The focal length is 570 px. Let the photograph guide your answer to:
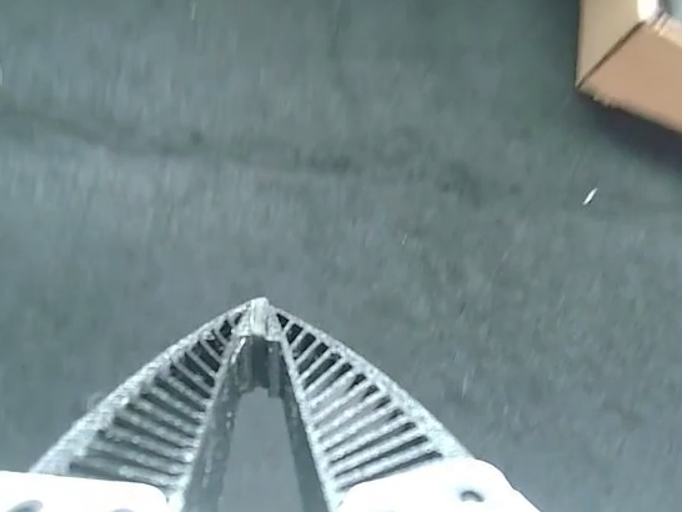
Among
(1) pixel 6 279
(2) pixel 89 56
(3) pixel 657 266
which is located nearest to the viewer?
(1) pixel 6 279

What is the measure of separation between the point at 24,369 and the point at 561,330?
0.171 metres

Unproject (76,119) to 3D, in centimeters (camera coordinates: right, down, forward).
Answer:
(-8.4, -4.4, 17.7)

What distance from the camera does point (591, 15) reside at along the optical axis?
0.865ft

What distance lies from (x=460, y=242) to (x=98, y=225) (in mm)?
122

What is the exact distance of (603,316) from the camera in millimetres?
213

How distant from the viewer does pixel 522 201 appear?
0.221 m

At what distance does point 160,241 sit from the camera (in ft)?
0.562

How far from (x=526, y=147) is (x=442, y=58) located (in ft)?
0.166

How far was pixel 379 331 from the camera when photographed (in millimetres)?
184

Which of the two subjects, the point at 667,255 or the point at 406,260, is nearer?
the point at 406,260

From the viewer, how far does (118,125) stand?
180 millimetres

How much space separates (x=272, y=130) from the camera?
19.8 cm

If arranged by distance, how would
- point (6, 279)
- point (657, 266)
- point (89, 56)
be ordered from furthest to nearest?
point (657, 266) → point (89, 56) → point (6, 279)

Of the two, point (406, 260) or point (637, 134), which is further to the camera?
point (637, 134)

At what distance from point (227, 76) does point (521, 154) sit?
11.9 centimetres

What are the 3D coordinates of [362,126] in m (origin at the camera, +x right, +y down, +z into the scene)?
(0.008, -0.048, 0.211)

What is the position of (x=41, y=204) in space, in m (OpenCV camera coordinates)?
(-0.088, -0.015, 0.164)

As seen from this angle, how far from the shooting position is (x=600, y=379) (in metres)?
0.203

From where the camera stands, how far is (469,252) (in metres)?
0.205

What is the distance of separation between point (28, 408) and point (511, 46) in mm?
229

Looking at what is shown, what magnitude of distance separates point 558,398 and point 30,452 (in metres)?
0.160

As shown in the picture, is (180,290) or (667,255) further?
(667,255)
